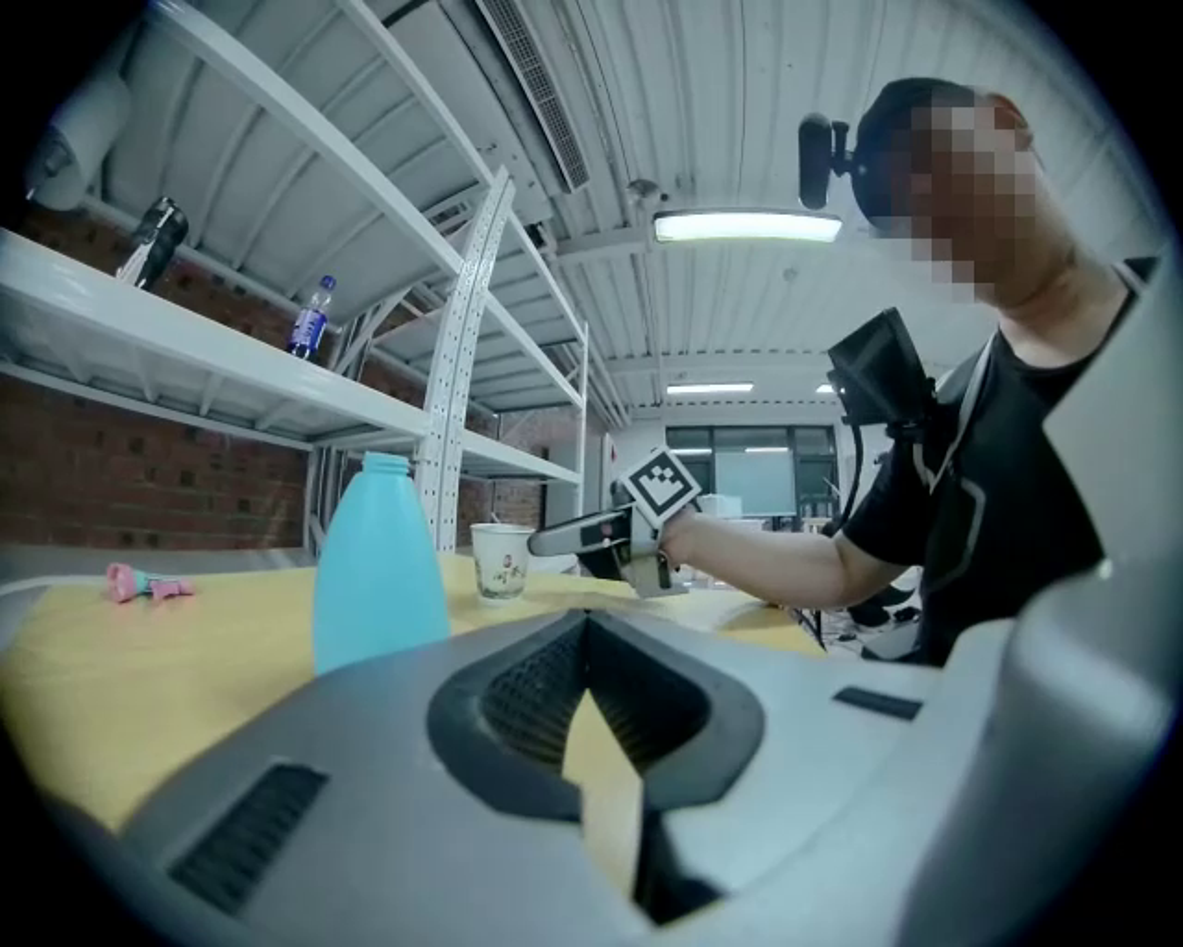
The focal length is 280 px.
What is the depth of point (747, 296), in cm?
221.6
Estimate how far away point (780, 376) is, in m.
3.644
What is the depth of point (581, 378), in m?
1.568
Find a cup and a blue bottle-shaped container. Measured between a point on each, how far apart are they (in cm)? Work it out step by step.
Cup: pixel (498, 557), depth ≈ 28.7 cm
Blue bottle-shaped container: pixel (379, 553), depth ≈ 11.5 cm
Gap in the image plane ≈ 5.1 cm
Depth gap = 28.7 − 11.5 = 17.2 cm
Straight-line distance = √(gap in the image plane² + depth gap²) = √(5.1² + 17.2²) = 17.9 cm
